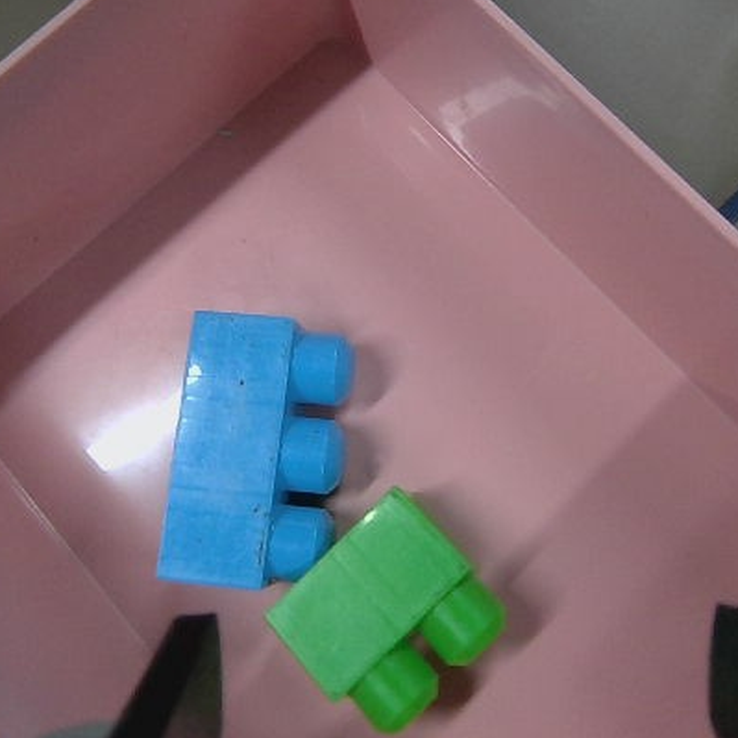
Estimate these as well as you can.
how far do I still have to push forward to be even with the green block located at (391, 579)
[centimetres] ~12.7 cm
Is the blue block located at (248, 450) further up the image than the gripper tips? Yep
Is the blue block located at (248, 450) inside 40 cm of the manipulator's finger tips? Yep
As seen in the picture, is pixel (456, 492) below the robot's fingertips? Nope
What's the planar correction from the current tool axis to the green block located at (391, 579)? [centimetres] 1.4 cm left, 4.3 cm down
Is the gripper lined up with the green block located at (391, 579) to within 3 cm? Nope
